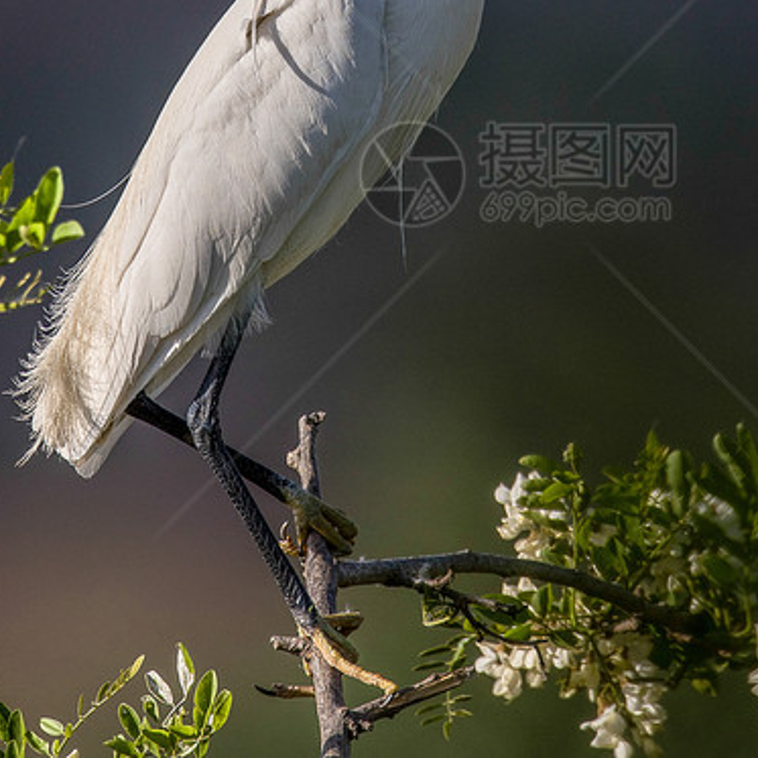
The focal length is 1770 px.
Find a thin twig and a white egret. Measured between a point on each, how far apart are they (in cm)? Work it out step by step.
Thin twig: at (513, 570), depth ~ 71.9 cm
White egret: at (279, 143), depth ~ 92.4 cm
Offset in the image plane ~ 21.6 cm
Depth offset = 92.4 - 71.9 = 20.5 cm
Total distance = sqrt(offset in the image plane**2 + depth offset**2) = sqrt(21.6**2 + 20.5**2) = 29.8 cm
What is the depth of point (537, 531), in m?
0.77
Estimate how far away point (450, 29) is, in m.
0.95
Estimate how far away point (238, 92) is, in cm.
94.2
